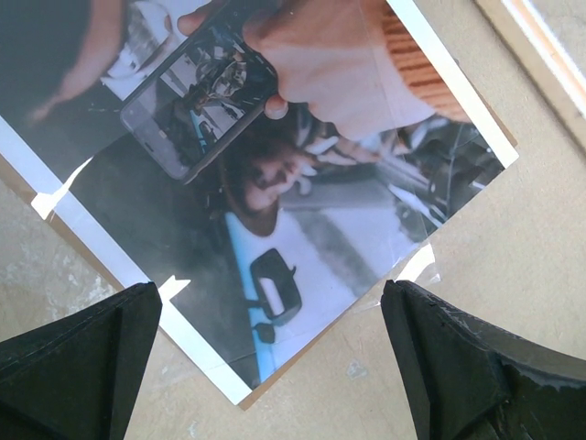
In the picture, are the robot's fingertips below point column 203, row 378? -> no
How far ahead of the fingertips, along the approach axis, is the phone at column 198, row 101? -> ~16.9 cm
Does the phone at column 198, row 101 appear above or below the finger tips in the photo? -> above
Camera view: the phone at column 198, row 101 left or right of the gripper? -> left
